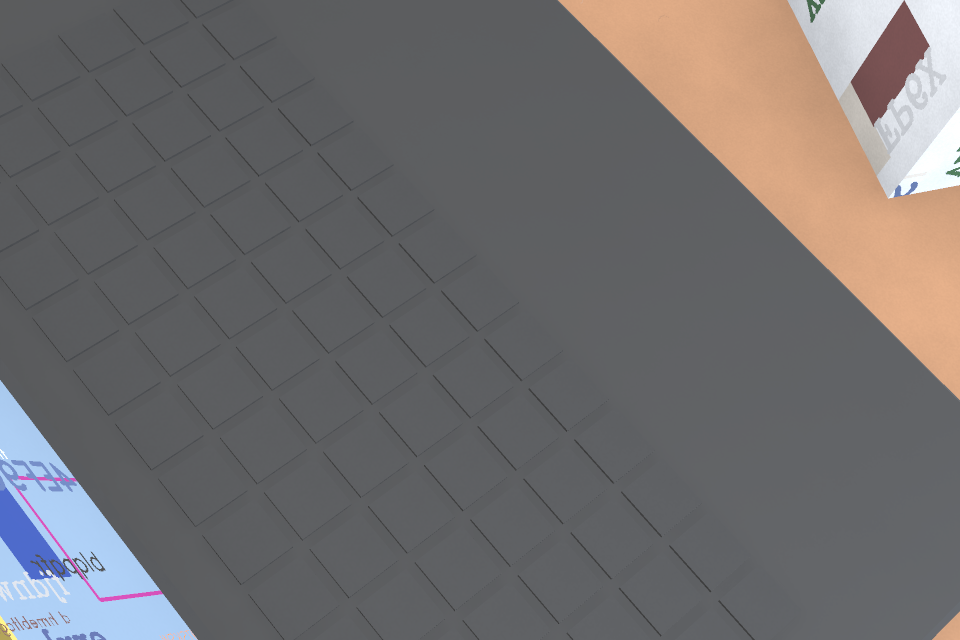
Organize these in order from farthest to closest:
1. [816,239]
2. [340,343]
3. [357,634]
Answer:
[816,239], [340,343], [357,634]

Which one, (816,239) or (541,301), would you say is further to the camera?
(816,239)

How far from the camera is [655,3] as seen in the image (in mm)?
475

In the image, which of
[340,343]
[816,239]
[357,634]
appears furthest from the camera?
[816,239]

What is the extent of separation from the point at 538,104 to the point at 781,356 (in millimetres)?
108

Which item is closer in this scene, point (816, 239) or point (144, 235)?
point (144, 235)

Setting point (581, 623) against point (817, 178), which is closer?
point (581, 623)

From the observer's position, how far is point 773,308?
40.9 centimetres

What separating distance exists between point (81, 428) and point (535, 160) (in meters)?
0.16

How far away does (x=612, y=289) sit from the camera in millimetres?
403

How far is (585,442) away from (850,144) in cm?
15.7

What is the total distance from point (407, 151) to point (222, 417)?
103 mm

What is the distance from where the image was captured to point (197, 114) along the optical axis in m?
0.41

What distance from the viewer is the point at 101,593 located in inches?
11.98

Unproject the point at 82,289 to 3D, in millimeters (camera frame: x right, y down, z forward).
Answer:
(-107, -8, 372)

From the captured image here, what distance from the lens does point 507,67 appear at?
17.13 inches

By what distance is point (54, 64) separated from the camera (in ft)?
1.33

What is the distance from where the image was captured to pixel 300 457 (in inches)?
14.20

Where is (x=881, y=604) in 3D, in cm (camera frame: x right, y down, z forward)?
(10.8, 7.6, 37.0)

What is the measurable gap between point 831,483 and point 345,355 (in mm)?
140

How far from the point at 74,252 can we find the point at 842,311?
223 mm

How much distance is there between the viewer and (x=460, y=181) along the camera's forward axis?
1.349 ft

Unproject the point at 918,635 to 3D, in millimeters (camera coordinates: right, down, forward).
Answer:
(117, 84, 368)
